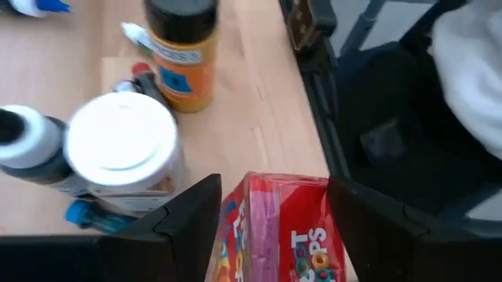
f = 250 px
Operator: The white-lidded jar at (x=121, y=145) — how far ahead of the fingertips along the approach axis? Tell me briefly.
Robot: The white-lidded jar at (x=121, y=145): 1 centimetre.
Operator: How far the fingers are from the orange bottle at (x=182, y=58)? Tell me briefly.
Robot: 11 centimetres from the fingertips.
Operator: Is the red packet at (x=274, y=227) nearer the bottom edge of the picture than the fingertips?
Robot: Yes.
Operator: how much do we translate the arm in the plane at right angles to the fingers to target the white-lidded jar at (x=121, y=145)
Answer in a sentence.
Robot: Adjust 7 centimetres to the left and 2 centimetres up.
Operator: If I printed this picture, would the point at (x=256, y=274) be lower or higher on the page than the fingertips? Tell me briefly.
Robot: The point at (x=256, y=274) is lower in the picture.
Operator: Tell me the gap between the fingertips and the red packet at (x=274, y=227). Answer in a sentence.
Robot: I'd put it at 2 centimetres.
